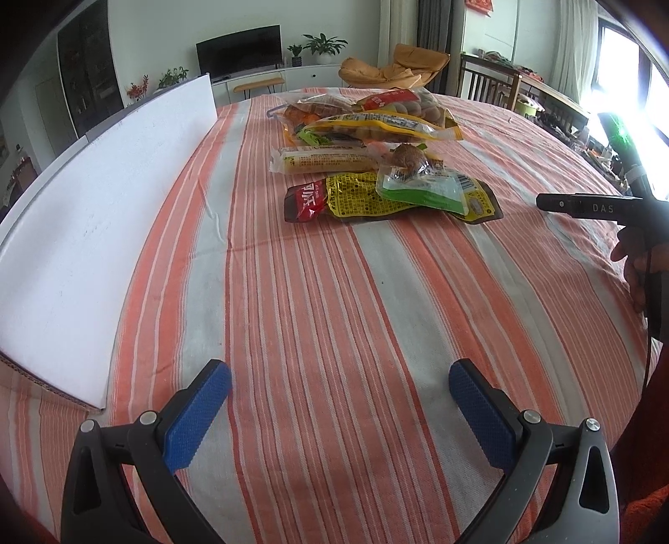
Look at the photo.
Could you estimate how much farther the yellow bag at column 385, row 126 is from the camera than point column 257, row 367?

Roughly 7.7 centimeters.

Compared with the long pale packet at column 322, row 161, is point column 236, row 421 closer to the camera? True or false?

true

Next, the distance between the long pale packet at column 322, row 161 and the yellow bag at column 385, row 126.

Approximately 6.4 centimeters.

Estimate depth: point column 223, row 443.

8.9 centimeters, roughly.

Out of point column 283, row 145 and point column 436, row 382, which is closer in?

Looks like point column 436, row 382.

